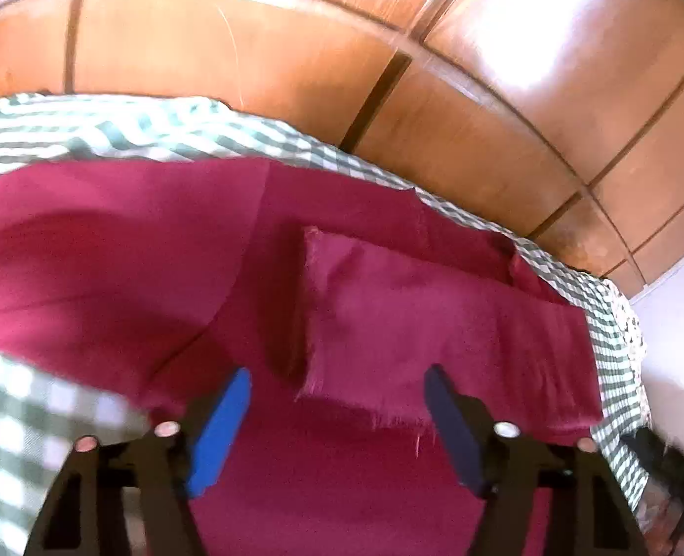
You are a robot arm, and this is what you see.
Estimate the camera's range to pixel 136,180. Tell me briefly.

The distance from the camera to pixel 136,180 is 15.0 centimeters.

Estimate the distance between the camera and pixel 134,308. Use a full sentence.

From where the picture was taken, pixel 134,308 is about 11.5 centimeters away.

I need to know which of pixel 111,432 and pixel 168,437 is farther from the camera. Use a full sentence.

Between pixel 111,432 and pixel 168,437, the object deeper in the scene is pixel 111,432.

Let me know the depth of pixel 324,145. Tell me briefly.

The depth at pixel 324,145 is 29.4 centimeters.

Does pixel 412,174 sit beyond the 90 centimeters mark from the camera?

no

please estimate depth for pixel 346,496
Tell me briefly.

Pixel 346,496 appears at a camera distance of 11.3 centimeters.

